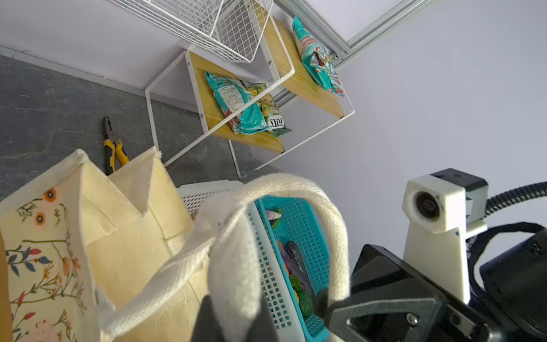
(1) Which of these two is further from the camera: the point at (525, 250), the point at (36, 283)?
Solution: point at (525, 250)
(2) how about the point at (458, 244), is it farther than 100 mm from the camera
True or false?
Solution: true
(3) What depth would a depth sensor at the camera report for the point at (8, 4)? Use millimetres. Leave out the unit.
Solution: 408
